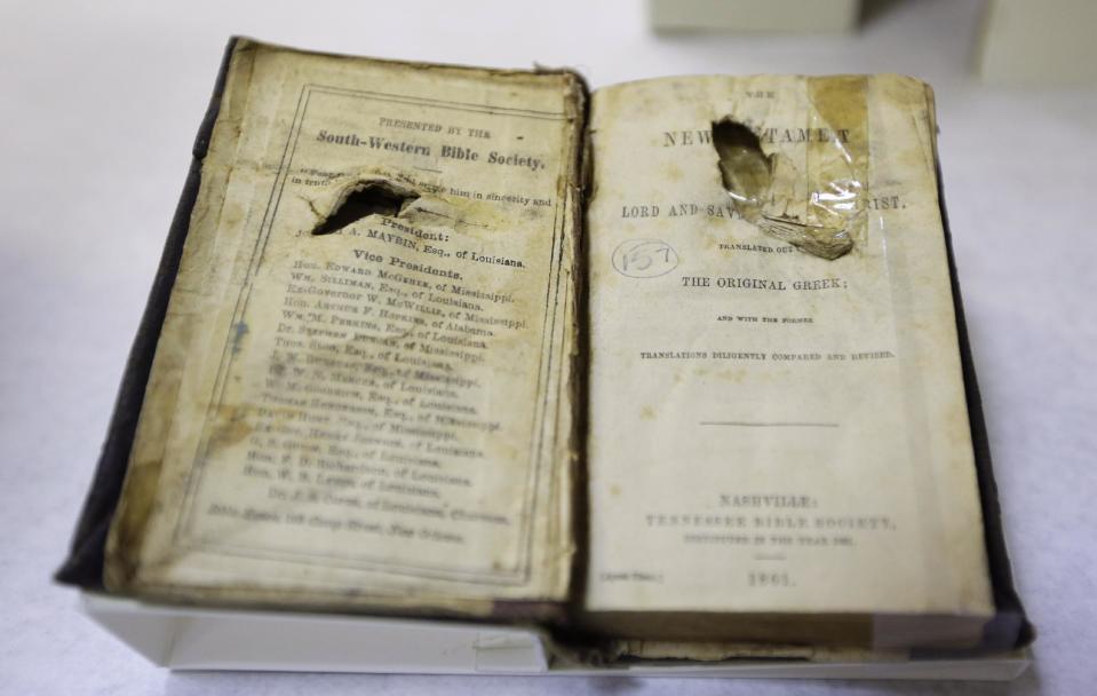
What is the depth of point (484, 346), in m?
0.24
